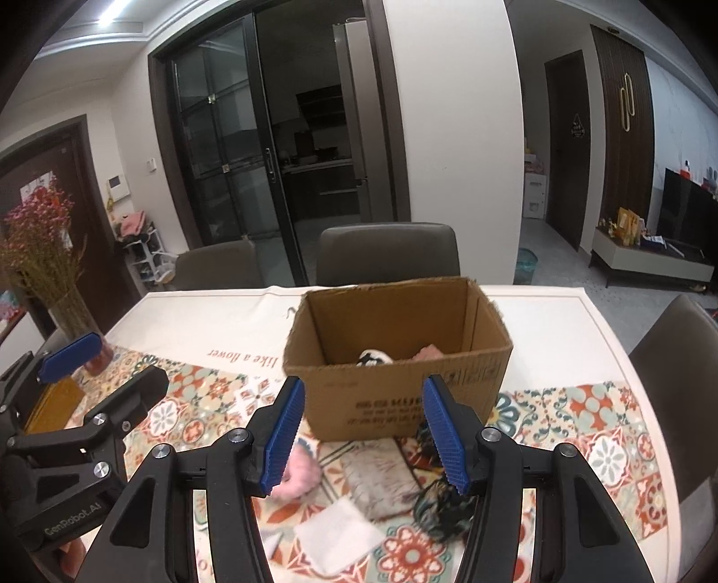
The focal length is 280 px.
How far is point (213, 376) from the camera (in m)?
0.47
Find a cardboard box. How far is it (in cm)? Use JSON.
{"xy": [352, 402], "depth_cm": 28.2}
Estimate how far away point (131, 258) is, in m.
1.56
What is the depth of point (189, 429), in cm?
36.8
